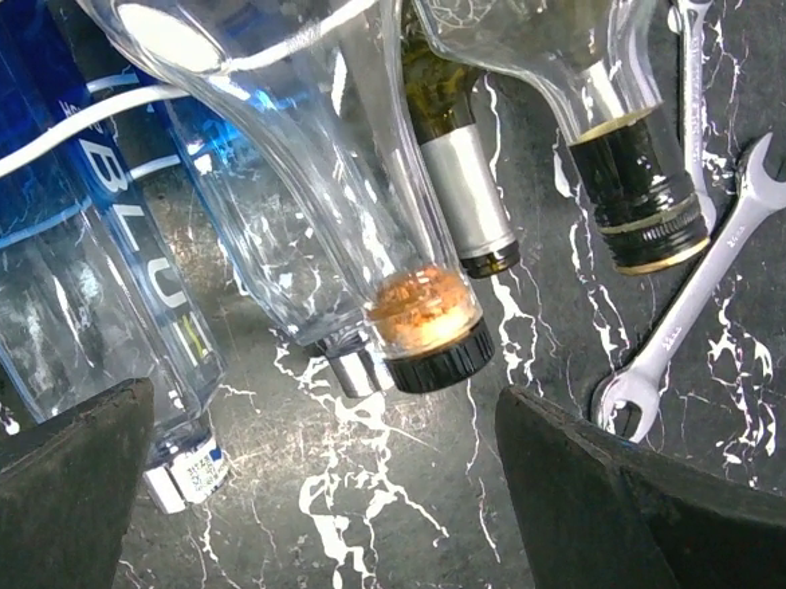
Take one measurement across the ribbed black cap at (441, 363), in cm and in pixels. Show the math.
True size ≈ 2.7 cm
Edges: (395, 383), (491, 342)
Size in the image = √((491 − 395)² + (383 − 342)²) = 104 px
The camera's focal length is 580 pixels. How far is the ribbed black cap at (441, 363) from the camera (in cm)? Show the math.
Distance = focal length × true size / size in the image = 580 × 2.7 / 104 = 15.1 cm
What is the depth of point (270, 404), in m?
0.297
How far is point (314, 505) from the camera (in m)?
0.306
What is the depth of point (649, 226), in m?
0.174
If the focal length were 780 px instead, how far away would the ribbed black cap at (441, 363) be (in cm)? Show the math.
Distance = focal length × true size / size in the image = 780 × 2.7 / 104 = 20.2 cm
